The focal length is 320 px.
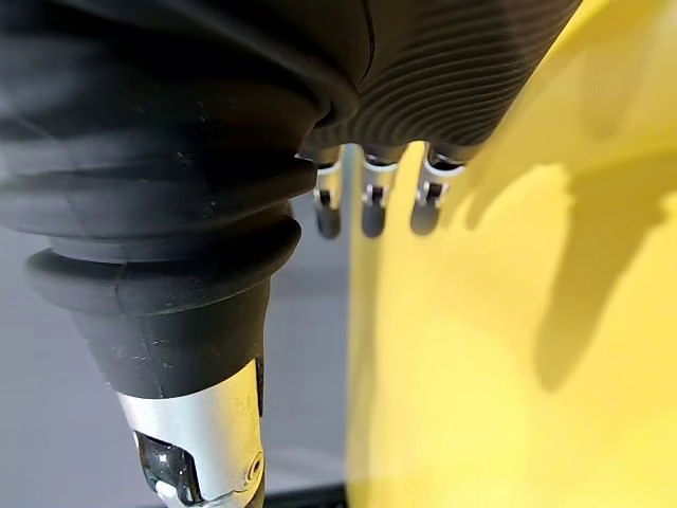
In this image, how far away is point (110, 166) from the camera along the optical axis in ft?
0.152

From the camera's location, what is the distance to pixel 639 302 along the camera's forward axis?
0.121m

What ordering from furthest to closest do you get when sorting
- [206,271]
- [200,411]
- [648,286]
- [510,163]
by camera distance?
[510,163]
[648,286]
[200,411]
[206,271]

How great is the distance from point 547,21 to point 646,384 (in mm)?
132

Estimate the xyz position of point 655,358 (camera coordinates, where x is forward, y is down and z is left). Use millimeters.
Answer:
(115, 33, -118)

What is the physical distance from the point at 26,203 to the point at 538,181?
0.193 m

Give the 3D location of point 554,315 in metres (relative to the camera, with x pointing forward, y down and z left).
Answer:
(0.154, 0.023, -0.107)

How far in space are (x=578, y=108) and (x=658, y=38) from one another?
35 mm

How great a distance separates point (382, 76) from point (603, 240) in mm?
124

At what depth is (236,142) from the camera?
52 mm

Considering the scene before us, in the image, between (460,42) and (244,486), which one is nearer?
(460,42)

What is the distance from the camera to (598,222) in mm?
135

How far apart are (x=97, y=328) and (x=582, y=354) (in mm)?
177

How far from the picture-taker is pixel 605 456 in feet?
0.426

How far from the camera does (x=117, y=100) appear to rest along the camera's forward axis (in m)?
0.042

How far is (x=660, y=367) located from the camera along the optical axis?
0.114 m

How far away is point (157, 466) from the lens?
8.6 cm

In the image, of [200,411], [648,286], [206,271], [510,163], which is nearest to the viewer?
[206,271]

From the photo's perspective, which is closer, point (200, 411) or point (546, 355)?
point (200, 411)

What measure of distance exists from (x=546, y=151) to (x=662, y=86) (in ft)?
0.161

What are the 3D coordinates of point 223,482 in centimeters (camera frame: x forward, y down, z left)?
(9.3, 6.2, 3.1)

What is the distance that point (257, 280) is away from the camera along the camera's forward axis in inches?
2.62

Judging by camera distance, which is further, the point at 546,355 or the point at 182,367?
the point at 546,355
